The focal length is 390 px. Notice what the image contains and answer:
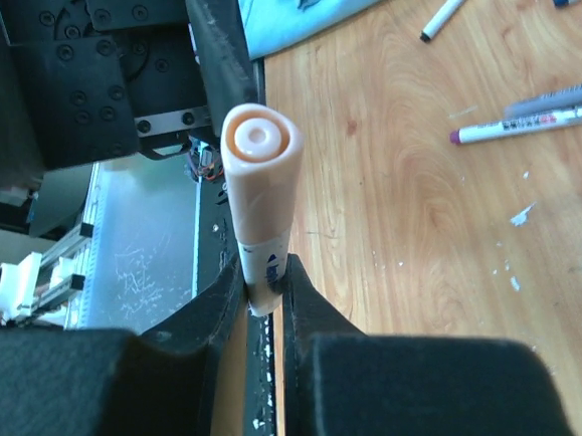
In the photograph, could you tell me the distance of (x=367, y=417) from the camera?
0.099 ft

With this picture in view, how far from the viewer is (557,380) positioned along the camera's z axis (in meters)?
0.213

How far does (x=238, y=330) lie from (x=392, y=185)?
0.248m

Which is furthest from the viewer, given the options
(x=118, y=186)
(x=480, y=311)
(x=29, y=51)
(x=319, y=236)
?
(x=118, y=186)

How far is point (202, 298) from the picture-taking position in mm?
99

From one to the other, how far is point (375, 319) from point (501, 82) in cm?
19.6

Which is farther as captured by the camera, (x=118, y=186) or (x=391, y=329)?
(x=118, y=186)

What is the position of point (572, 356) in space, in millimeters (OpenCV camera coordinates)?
(151, 74, 211)

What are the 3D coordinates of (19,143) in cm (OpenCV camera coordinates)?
(-8.5, -2.4, 12.0)

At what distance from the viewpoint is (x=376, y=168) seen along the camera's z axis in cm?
33.8

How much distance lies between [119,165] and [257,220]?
32.36 inches

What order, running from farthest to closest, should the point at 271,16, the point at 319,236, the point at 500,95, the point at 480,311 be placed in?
the point at 271,16
the point at 319,236
the point at 500,95
the point at 480,311

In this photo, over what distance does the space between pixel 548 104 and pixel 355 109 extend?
0.167m

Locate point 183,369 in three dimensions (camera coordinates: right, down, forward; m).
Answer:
(-0.013, 0.019, 0.049)

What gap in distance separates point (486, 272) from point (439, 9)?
232 mm

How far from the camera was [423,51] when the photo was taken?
1.105 feet

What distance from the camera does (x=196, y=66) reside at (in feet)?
0.587

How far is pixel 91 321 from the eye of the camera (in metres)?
0.669

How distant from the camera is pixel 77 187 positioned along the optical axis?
103.3cm

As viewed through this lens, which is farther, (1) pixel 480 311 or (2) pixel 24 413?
(1) pixel 480 311

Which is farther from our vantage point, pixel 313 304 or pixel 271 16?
pixel 271 16

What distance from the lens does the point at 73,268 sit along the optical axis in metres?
0.811

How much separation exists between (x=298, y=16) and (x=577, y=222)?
355 mm
